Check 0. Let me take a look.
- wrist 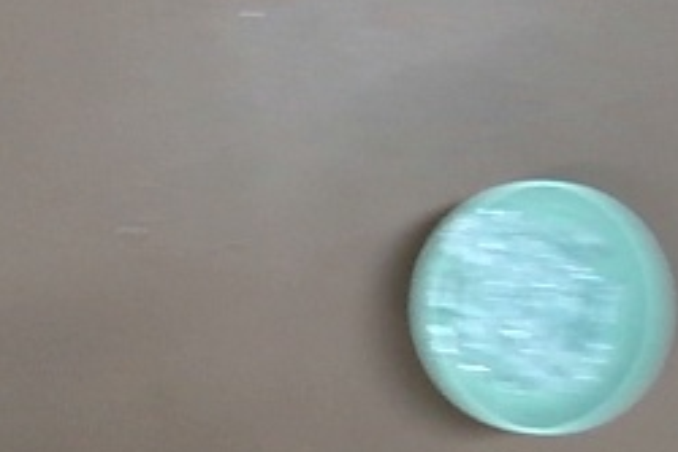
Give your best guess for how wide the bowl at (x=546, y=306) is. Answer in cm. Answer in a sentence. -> Edge to edge, the bowl at (x=546, y=306) spans 14.6 cm.
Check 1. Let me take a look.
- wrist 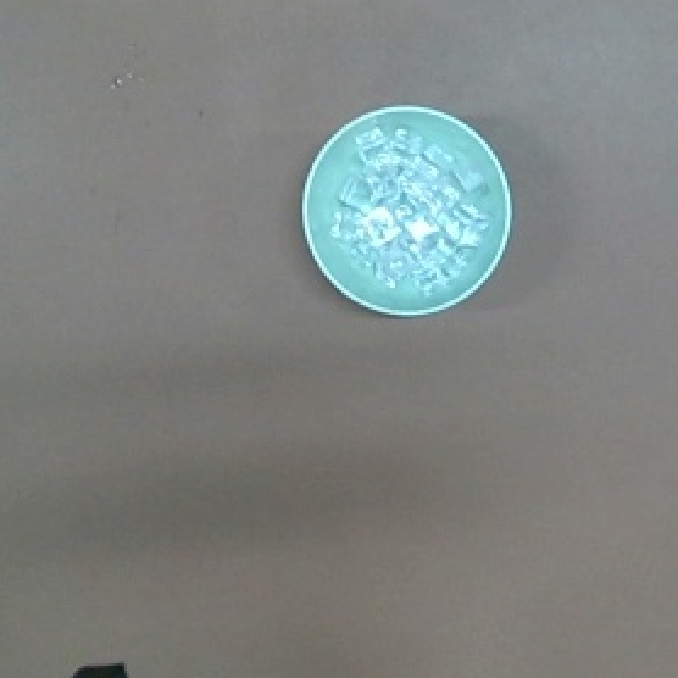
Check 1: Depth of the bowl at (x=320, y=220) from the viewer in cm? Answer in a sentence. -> In camera coordinates, the bowl at (x=320, y=220) has a depth of 62.8 cm.
